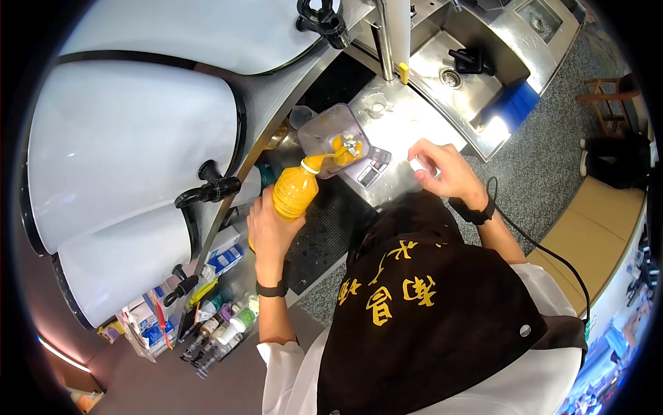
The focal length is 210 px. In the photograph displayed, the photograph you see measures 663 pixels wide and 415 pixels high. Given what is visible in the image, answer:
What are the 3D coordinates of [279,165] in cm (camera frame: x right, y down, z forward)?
(-23.1, -18.8, 75.4)

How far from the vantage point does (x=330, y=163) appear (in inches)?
21.94

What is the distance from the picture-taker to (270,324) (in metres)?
0.371

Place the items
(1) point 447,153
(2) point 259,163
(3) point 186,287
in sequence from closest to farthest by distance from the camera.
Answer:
(1) point 447,153
(3) point 186,287
(2) point 259,163

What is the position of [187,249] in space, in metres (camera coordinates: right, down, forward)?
(-0.335, 0.074, 0.370)

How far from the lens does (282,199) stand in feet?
1.335

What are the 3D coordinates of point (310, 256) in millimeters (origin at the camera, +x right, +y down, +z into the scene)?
(-115, 149, 773)

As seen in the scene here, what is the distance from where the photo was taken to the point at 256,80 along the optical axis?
10.91 inches

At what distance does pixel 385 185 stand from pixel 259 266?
1.425 ft

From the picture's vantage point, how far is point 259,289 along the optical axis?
38.3cm

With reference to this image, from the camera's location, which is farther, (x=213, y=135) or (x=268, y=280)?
(x=268, y=280)

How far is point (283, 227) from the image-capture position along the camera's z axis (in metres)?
0.408

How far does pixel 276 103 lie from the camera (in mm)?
278

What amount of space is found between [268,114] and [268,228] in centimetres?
20.8

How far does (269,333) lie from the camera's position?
14.59 inches

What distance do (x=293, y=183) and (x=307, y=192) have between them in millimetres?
33

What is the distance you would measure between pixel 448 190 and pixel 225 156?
0.356m

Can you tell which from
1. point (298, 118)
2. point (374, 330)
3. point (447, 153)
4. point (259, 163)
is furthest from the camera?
point (259, 163)

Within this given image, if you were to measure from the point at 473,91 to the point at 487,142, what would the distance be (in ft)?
1.156

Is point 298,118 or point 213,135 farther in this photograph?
point 298,118

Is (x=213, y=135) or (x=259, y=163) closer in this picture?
(x=213, y=135)

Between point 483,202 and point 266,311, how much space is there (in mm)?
465

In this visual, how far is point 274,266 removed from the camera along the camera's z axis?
0.379 m
